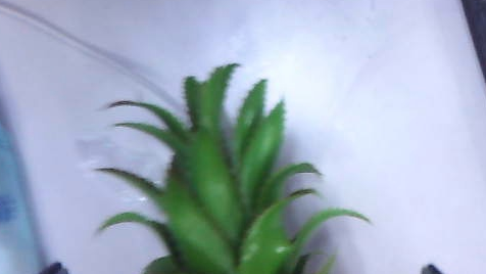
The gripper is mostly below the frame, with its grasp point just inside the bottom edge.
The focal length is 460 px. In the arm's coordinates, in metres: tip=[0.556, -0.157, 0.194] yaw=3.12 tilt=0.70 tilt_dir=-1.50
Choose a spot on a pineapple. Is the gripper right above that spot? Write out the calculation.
Pineapple: pixel (232, 262)
Spot straight below the gripper: (276, 226)
Error right in the image ≈ -0.016 m
Error up in the image ≈ -0.012 m
Image right, in the arm's axes = (cos(yaw), sin(yaw)) = (cos(3.12), sin(3.12)) = (-1.000, 0.022)
Image up, in the arm's axes = (-sin(yaw), cos(yaw)) = (-0.022, -1.000)
Move = error right × image right + error up × image up = -0.016 × (-1.000, 0.022) + (-0.012) × (-0.022, -1.000) = (0.016, 0.012) m
Target = tip + move = (0.556, -0.157) + (0.016, 0.012) = (0.572, -0.145) m
Length of the move = √(0.016² + 0.012²) = 0.02000 m
Lined up (within 0.02 m)? 0.02000 ≥ 0.02, so no
